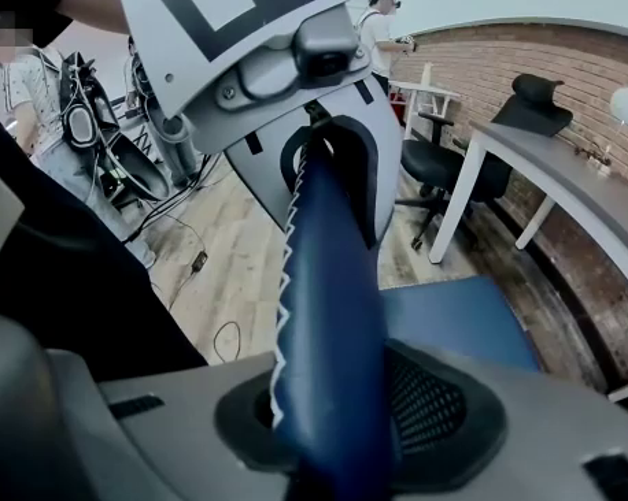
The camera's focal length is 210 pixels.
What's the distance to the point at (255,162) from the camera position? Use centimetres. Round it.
11 cm.

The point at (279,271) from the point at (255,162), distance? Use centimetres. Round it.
100 cm.

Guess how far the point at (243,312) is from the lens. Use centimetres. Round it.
94 cm.

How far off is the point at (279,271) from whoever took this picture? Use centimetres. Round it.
108 cm.

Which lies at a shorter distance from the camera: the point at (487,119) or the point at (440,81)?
The point at (487,119).

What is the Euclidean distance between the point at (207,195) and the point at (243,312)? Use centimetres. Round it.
120 cm.

